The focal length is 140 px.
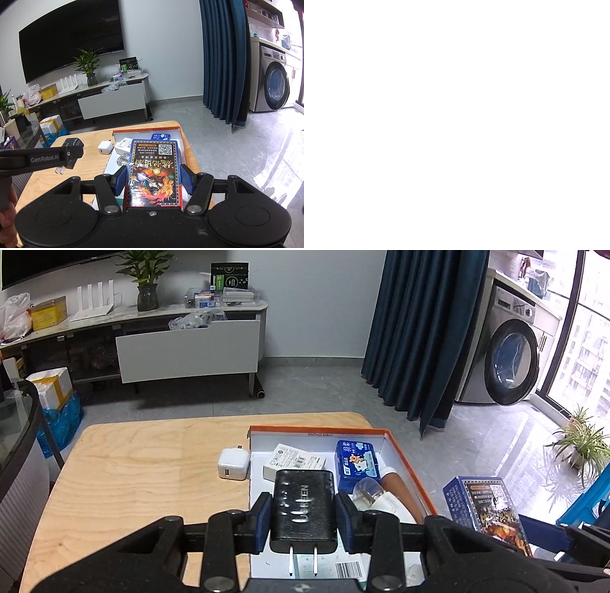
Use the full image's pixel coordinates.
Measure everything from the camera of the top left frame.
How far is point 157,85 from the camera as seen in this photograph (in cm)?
165.7

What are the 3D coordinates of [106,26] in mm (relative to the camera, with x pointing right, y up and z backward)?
(-493, 1132, -1126)

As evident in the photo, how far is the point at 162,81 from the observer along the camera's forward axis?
1634 millimetres

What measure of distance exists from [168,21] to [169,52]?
38.8 cm

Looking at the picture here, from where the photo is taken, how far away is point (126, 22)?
1.175 metres

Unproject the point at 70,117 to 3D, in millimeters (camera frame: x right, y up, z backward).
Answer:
(-896, 182, -1348)

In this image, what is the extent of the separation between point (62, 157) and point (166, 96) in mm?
1727

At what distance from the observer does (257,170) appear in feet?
2.429

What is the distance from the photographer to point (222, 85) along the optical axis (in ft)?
3.802

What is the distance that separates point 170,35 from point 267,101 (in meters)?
1.292

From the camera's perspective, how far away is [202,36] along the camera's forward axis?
4.337 feet

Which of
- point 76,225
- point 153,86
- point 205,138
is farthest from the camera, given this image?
point 153,86

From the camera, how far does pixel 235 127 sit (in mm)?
1191

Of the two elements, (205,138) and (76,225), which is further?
(205,138)

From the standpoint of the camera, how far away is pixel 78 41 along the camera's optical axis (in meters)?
1.153

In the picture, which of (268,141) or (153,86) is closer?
(268,141)

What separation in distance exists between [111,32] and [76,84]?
711 mm

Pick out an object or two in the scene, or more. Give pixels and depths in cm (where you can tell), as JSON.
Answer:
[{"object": "wooden table", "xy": [87, 166], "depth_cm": 40.8}, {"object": "tray", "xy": [175, 136]}]
